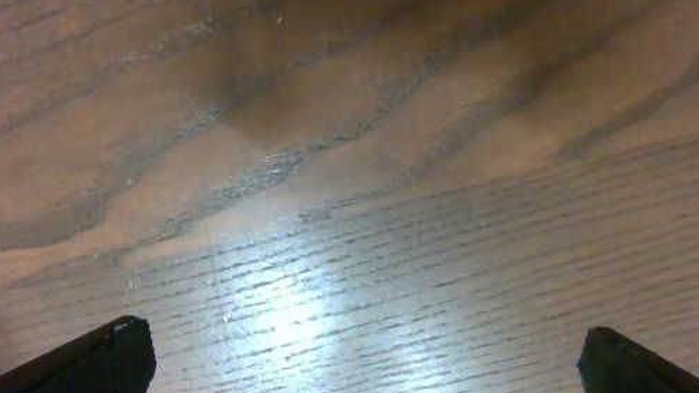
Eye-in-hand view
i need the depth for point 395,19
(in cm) ~12.7 centimeters
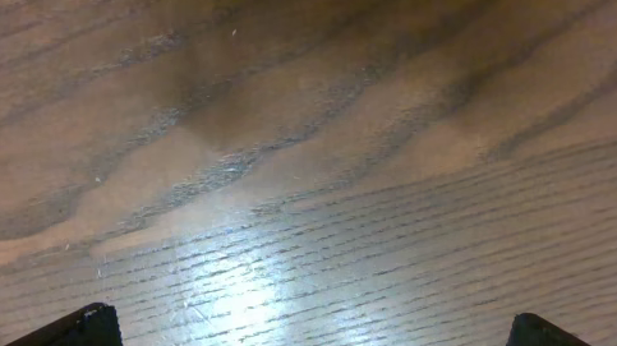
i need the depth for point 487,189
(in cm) ~14.0 centimeters
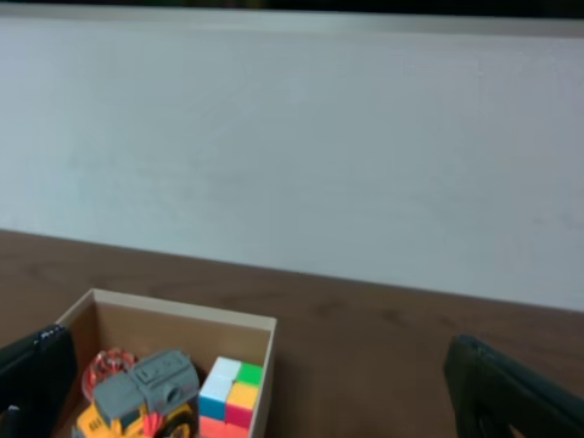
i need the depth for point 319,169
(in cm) ~55.5 centimeters
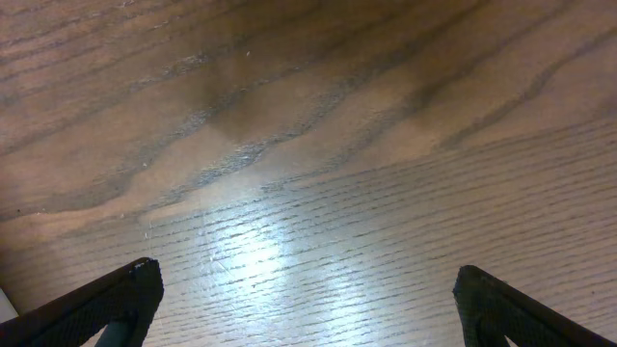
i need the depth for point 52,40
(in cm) ~13.1 centimeters
